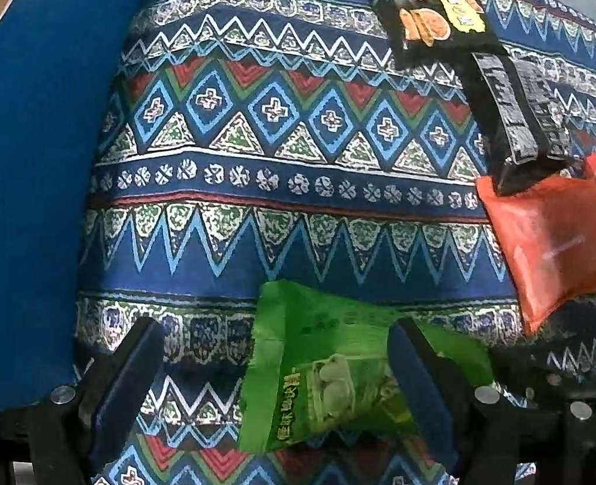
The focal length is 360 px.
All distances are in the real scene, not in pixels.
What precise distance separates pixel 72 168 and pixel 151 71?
0.079 metres

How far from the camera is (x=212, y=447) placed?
0.493 feet

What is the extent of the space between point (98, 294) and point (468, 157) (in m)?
0.239

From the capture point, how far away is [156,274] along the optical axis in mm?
165

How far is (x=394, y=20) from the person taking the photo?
19.9 cm

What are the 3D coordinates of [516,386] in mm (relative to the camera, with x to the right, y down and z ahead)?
(95, 63, 126)

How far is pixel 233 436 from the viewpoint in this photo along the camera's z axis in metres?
0.155

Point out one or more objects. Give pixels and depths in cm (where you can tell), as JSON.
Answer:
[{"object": "patterned tablecloth", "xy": [276, 158], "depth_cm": 18.7}, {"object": "black-and-yellow bag", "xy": [434, 6], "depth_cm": 19.6}, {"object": "open blue cardboard box", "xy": [6, 158], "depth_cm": 10.3}, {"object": "green snack bag", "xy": [323, 387]}]

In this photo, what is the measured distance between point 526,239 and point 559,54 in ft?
0.654

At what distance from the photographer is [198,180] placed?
171 mm

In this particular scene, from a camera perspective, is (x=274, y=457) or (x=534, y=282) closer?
(x=274, y=457)

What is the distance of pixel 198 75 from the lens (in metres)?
0.179

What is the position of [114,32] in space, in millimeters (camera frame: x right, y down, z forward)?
(-117, -135, 181)

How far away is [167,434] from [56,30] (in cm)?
20.1

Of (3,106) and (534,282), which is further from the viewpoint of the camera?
(534,282)

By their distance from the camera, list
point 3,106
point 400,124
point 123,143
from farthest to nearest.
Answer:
1. point 400,124
2. point 123,143
3. point 3,106

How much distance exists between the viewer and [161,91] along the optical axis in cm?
18.6

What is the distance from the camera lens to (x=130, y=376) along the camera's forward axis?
0.083m
